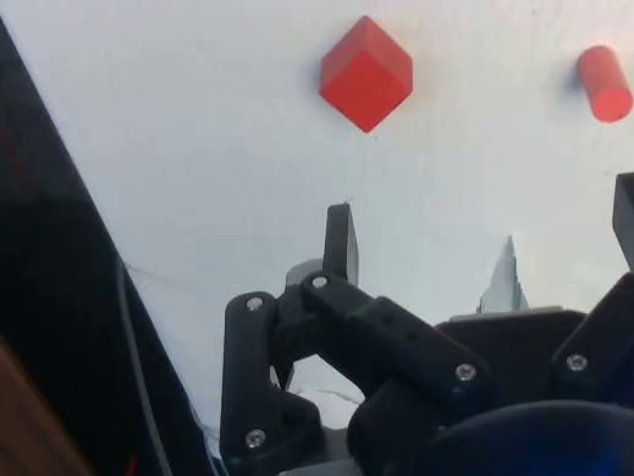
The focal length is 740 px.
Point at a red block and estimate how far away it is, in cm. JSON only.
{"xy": [368, 70], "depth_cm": 51.6}
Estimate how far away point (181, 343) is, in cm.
82.1
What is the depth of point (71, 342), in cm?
146.5
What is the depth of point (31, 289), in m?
1.460
